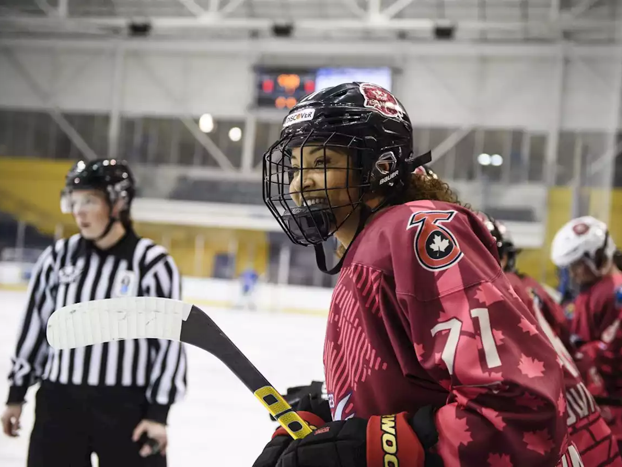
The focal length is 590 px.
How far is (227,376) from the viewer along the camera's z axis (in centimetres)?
193

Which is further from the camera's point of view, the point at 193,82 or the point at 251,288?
the point at 193,82

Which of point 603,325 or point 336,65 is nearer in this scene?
point 603,325

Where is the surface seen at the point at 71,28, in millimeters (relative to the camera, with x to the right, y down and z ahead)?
(-3569, -3055, 8813)

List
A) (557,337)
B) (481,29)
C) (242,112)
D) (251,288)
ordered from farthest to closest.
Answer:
1. (242,112)
2. (481,29)
3. (251,288)
4. (557,337)

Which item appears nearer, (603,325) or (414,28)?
(603,325)

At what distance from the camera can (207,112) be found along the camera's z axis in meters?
10.5

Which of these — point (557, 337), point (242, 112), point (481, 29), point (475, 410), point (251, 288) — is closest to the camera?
point (475, 410)

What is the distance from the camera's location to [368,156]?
744mm

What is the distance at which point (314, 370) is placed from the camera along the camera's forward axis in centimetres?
213

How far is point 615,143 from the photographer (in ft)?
13.9

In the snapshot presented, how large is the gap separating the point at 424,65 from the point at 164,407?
29.0 feet

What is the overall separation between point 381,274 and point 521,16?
8860 millimetres

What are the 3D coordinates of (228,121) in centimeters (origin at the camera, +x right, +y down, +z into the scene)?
(-146, -198, 1043)

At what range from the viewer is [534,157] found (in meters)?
9.52

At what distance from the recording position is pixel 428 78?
9.51 metres

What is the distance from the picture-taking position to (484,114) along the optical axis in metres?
9.67

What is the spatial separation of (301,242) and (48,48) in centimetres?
953

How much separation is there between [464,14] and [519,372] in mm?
8549

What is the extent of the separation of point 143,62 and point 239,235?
340 cm

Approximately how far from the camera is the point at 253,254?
8486mm

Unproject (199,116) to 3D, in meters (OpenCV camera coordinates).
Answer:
(-1.99, -2.09, 10.57)

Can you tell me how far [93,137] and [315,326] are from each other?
8.48 metres
